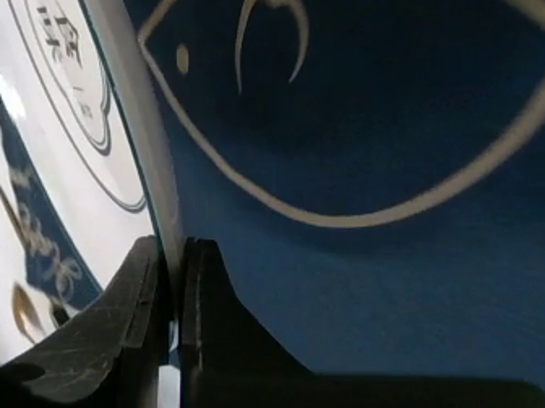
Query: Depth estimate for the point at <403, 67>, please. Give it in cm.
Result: The depth is 18.6 cm.
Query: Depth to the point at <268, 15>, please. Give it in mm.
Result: About 215 mm.
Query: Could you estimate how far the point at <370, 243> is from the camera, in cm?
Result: Depth: 22.1 cm.
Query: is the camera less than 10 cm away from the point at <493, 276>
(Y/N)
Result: N
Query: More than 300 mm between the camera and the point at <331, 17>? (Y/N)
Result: N
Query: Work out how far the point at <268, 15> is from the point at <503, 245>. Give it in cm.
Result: I get 10.4 cm.
